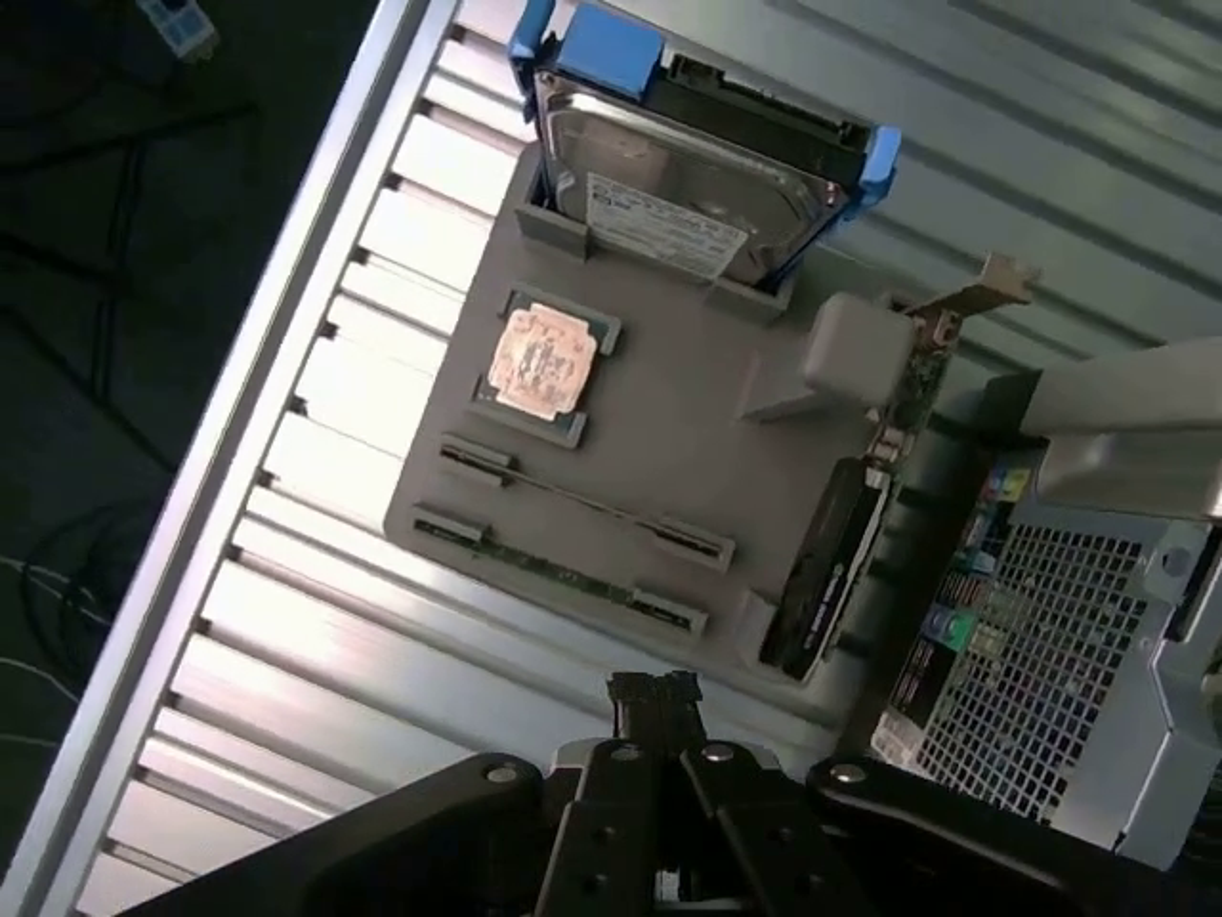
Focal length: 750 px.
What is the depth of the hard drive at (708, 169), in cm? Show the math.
Actual span ≈ 10.6 cm
Opposite edges: (527, 96), (837, 222)
Span in pixels = √((837 - 527)² + (222 - 96)²) = 335 px
Depth = focal length · actual span / span in pixels = 750 · 10.6 / 335 = 23.7 cm
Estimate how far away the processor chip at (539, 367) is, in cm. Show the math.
Actual span ≈ 5.0 cm
Opposite edges: (523, 412), (561, 312)
Span in pixels = √((561 - 523)² + (412 - 312)²) = 107 px
Depth = focal length · actual span / span in pixels = 750 · 5.0 / 107 = 35.0 cm
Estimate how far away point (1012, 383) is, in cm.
34.5
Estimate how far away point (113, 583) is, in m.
1.205
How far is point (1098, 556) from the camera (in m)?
0.264
